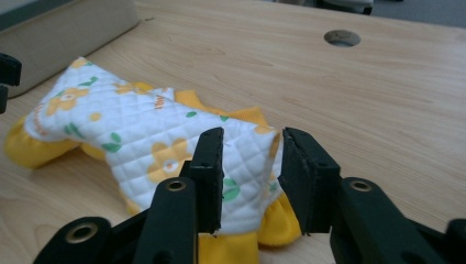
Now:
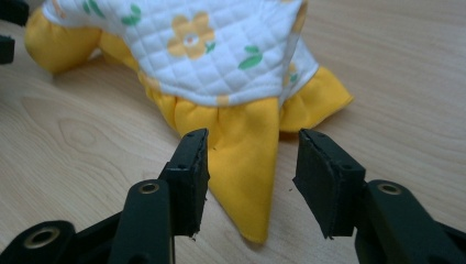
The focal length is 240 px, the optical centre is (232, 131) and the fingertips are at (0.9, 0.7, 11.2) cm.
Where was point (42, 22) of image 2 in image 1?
[23, 135]
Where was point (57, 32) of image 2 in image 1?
[38, 145]
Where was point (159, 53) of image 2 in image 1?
[140, 178]
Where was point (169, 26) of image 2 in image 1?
[149, 153]
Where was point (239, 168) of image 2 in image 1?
out of view
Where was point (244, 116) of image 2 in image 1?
[225, 244]
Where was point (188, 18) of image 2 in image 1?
[167, 144]
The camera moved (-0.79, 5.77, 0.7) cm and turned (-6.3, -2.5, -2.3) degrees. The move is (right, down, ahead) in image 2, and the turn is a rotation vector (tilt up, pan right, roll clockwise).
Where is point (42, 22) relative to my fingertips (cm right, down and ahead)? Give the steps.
Same point in image 1: (23, 135)
Lens distortion: small
With the camera's turn undone = (23, 135) rotated by (6.3, 2.5, 2.3) degrees = (40, 101)
Parallax in y = 101 − 22 = 79 px
Pixels from centre = 101 − 131 = -30 px
Depth = (focal length × move down − pixels from centre × move ahead) ÷ parallax = (240 × 5.77 − (-30) × 0.7) ÷ 79 = (1384.8 − (-21)) ÷ 79 = 1405.8 ÷ 79 = 17.8 cm
Right of the camera ≈ -14.3 cm
Down from the camera ≈ -8.1 cm
Offset = (right, down, depth) − fingertips = (-14.3, -8.1, 17.8) − (0.9, 0.7, 11.2) = (-15.2, -8.8, 6.6) cm
Between the fingers? no
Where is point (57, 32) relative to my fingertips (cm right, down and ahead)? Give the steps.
Same point in image 1: (38, 145)
Lens distortion: small
With the camera's turn undone = (38, 145) rotated by (6.3, 2.5, 2.3) degrees = (55, 111)
Parallax in y = 111 − 32 = 79 px
Pixels from centre = 111 − 131 = -20 px
Depth = (focal length × move down − pixels from centre × move ahead) ÷ parallax = (240 × 5.77 − (-20) × 0.7) ÷ 79 = (1384.8 − (-14)) ÷ 79 = 1398.8 ÷ 79 = 17.7 cm
Right of the camera ≈ -13.1 cm
Down from the camera ≈ -7.4 cm
Offset = (right, down, depth) − fingertips = (-13.1, -7.4, 17.7) − (0.9, 0.7, 11.2) = (-14.0, -8.1, 6.5) cm
Between the fingers? no
